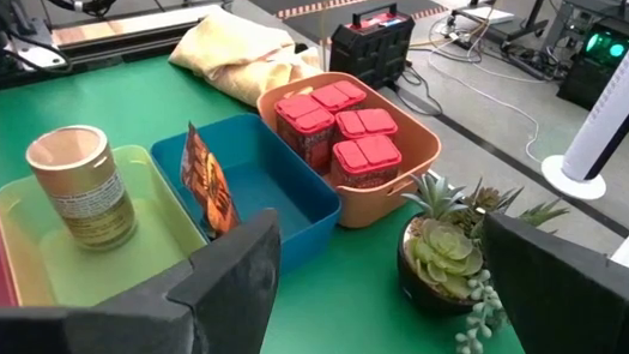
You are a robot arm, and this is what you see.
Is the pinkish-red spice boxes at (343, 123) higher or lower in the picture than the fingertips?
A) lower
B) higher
B
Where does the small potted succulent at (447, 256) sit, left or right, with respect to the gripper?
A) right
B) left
A
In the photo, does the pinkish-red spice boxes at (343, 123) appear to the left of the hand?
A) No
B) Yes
B
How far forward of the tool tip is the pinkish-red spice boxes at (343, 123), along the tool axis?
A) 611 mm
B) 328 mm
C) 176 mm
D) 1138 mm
B
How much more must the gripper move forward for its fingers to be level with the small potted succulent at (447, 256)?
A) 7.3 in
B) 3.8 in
A
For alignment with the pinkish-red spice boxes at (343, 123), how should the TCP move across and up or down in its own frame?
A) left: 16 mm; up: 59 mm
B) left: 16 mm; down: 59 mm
B
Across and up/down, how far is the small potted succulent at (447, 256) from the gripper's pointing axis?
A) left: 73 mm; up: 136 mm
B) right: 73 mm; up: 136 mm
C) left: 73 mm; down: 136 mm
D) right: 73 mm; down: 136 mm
D
